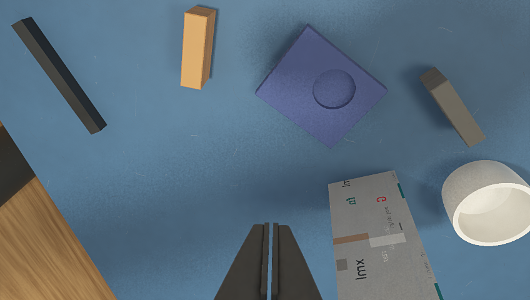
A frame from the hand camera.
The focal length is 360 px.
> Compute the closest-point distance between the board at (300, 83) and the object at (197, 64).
1.7 inches.
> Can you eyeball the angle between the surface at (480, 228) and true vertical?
2 degrees.
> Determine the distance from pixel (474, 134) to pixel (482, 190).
2.1 inches.
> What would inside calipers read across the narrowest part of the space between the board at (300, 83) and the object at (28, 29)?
6.2 inches.
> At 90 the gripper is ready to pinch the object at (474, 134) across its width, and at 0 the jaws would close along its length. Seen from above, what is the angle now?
48 degrees.
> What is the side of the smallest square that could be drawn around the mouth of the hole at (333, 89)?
1.4 inches.
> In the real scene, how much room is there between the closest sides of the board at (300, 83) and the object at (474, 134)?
1.1 inches.
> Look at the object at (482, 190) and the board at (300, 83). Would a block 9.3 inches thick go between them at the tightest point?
No.
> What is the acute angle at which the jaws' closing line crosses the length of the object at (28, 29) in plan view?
65 degrees.
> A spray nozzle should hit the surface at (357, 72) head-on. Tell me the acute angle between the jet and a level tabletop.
90 degrees.
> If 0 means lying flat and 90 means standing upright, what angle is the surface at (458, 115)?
0 degrees.
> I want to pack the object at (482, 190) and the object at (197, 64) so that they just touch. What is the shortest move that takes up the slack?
9.7 inches.
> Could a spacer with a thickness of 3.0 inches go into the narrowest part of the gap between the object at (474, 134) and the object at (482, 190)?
No.
